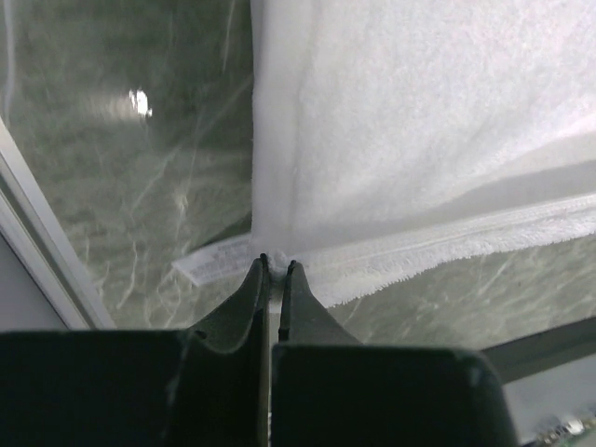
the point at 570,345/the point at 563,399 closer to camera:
point at 570,345
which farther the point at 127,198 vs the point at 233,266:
point at 233,266
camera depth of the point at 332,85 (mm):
172
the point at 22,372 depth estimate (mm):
32
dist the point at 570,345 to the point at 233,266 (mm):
525
